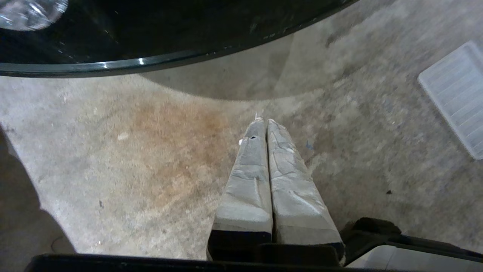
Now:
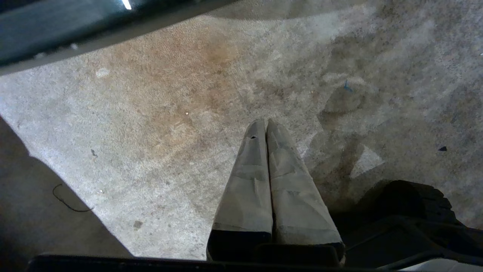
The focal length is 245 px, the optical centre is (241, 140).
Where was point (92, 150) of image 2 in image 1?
[100, 201]
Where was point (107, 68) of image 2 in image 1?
[128, 132]
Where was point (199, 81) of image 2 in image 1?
[198, 142]
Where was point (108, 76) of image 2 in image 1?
[127, 139]
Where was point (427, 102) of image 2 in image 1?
[367, 156]
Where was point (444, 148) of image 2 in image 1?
[390, 191]
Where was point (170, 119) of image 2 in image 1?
[172, 173]
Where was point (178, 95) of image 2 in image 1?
[181, 153]
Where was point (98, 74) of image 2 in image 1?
[119, 137]
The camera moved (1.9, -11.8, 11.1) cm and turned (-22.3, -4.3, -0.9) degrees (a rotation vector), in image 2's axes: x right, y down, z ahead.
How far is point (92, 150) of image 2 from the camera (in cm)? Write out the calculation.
In image 1: (100, 201)
Lens distortion: small
With the camera's turn undone = (100, 201) rotated by (22.3, 4.3, 0.9) degrees = (126, 102)
Parallax in y = 102 - 150 = -48 px
Pixels from centre = 102 - 140 = -38 px
Depth = (focal length * move down - pixels from centre * move ahead) / parallax = (245 * (-11.8) - (-38) * 11.1) / (-48) = (-2891 - (-421.8)) / (-48) = -2469.2 / (-48) = 51.4 cm
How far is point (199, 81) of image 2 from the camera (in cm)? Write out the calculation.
In image 1: (198, 142)
Lens distortion: small
With the camera's turn undone = (198, 142) rotated by (22.3, 4.3, 0.9) degrees = (215, 42)
Parallax in y = 42 - 81 = -39 px
Pixels from centre = 42 - 140 = -98 px
Depth = (focal length * move down - pixels from centre * move ahead) / parallax = (245 * (-11.8) - (-98) * 11.1) / (-39) = (-2891 - (-1087.8)) / (-39) = -1803.2 / (-39) = 46.2 cm
